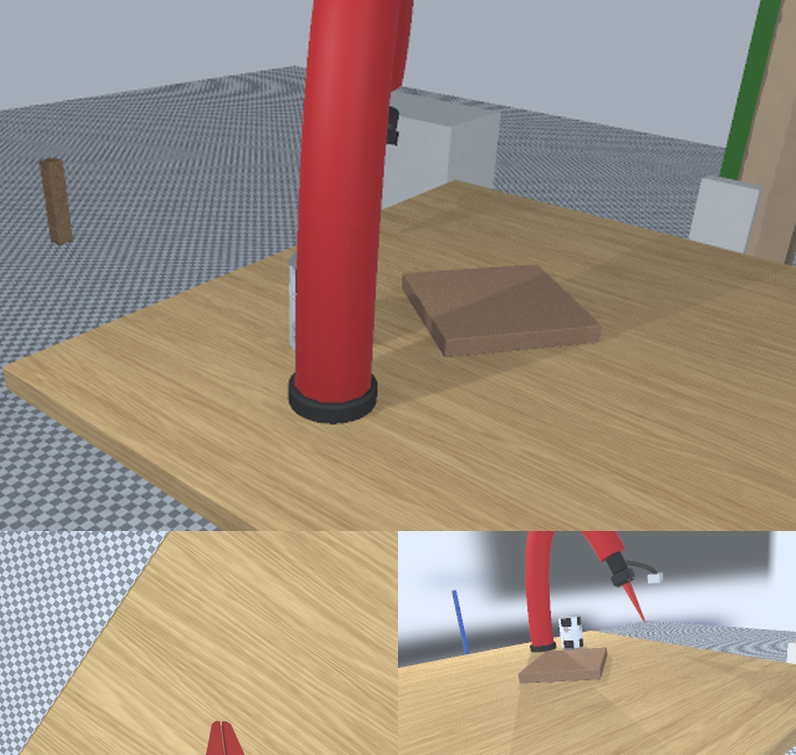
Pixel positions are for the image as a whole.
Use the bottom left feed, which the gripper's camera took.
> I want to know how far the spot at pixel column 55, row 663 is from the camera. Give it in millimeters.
1024
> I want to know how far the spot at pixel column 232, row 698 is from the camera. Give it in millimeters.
188
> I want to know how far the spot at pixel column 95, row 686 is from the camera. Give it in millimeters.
197
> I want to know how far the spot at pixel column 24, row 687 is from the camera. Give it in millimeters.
1041
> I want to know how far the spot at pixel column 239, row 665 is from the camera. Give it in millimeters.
186
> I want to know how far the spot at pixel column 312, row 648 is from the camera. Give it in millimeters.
181
